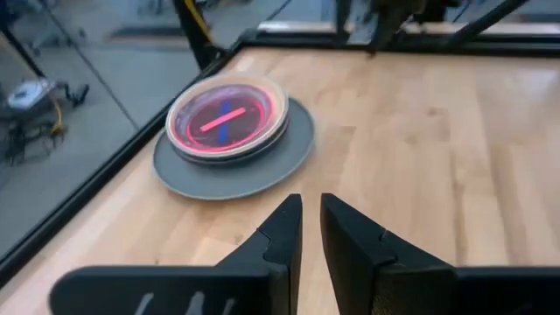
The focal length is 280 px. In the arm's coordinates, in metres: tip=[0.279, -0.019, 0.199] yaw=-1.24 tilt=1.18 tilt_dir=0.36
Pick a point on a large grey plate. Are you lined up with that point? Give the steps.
Large grey plate: at (289, 157)
Going straight down, the gripper lands: below the image
Error right in the image ~ -0.016 m
Error up in the image ~ 0.251 m
Image right, in the arm's axes = (cos(yaw), sin(yaw)) = (cos(-1.24), sin(-1.24)) = (0.325, -0.946)
Image up, in the arm's axes = (-sin(yaw), cos(yaw)) = (0.946, 0.325)
Move = error right * image right + error up * image up = -0.016 * (0.325, -0.946) + 0.251 * (0.946, 0.325) = (0.232, 0.097) m
Target = tip + move = (0.279, -0.019) + (0.232, 0.097) = (0.511, 0.078) m
Distance to move = sqrt(0.232**2 + 0.097**2) = 0.251 m
Lined up (within 0.02 m)? 0.251 >= 0.02, so no
